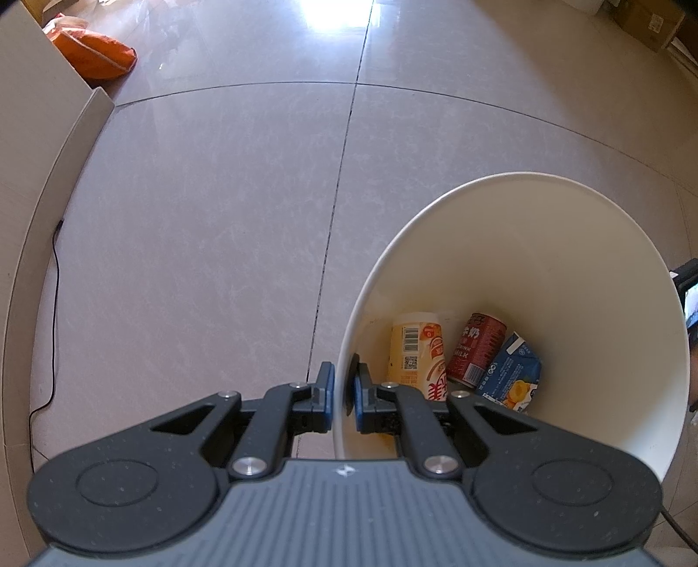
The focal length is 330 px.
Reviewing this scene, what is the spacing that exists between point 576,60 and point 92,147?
1178 mm

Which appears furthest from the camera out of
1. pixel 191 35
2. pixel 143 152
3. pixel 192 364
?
pixel 191 35

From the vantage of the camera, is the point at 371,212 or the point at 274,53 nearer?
the point at 371,212

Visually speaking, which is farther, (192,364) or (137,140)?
(137,140)

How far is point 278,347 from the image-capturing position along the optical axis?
401 millimetres

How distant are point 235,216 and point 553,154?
0.533 meters

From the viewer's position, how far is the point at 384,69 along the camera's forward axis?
0.497 metres

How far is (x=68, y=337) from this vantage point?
1.345 ft

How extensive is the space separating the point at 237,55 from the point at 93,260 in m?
0.495

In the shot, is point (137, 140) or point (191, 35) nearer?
point (137, 140)

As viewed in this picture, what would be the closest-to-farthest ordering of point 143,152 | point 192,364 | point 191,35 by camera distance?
point 192,364 → point 143,152 → point 191,35

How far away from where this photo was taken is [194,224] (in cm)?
44.1

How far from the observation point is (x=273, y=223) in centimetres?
43.6

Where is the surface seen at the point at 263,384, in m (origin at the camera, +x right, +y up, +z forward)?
(-0.104, -0.111, 0.391)

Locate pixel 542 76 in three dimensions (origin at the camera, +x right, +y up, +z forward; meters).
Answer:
(0.423, 0.472, 0.500)

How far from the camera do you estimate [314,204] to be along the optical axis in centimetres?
44.0

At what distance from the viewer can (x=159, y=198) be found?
1.492 feet

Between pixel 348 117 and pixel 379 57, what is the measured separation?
0.180 meters

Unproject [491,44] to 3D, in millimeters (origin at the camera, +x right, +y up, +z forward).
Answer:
(323, 560, 521)

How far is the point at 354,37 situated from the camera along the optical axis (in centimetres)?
52.2

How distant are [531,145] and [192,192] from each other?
56.1cm

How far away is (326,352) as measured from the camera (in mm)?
397

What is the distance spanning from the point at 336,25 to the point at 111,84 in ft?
1.907
